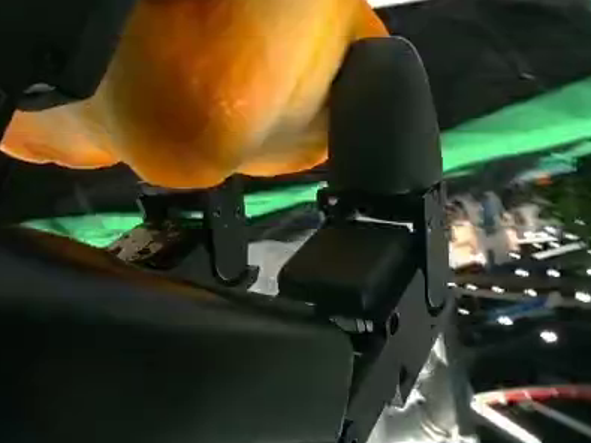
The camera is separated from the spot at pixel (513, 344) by 5.47 meters.
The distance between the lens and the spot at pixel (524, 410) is 5.14 meters.
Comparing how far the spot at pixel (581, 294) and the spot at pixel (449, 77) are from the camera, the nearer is the spot at pixel (449, 77).
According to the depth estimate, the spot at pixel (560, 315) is 5.43 meters from the camera.
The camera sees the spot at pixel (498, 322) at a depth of 5.55 meters.
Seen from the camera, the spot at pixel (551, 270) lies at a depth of 5.48 meters.
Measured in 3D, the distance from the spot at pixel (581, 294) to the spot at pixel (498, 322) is 0.84 meters.
